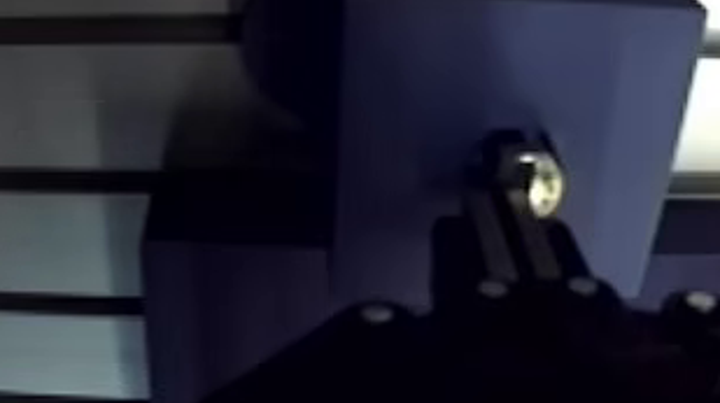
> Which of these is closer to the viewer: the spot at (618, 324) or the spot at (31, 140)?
Closer: the spot at (618, 324)
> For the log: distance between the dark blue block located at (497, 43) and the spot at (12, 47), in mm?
The distance is about 142 mm.
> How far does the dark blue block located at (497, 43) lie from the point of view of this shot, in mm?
It's about 171 mm away.
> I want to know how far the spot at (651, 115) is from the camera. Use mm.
I'd say 183 mm.
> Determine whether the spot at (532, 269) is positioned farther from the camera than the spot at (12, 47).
No
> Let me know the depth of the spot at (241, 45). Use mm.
About 239 mm from the camera.
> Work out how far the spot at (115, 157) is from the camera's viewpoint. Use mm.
Its depth is about 259 mm.
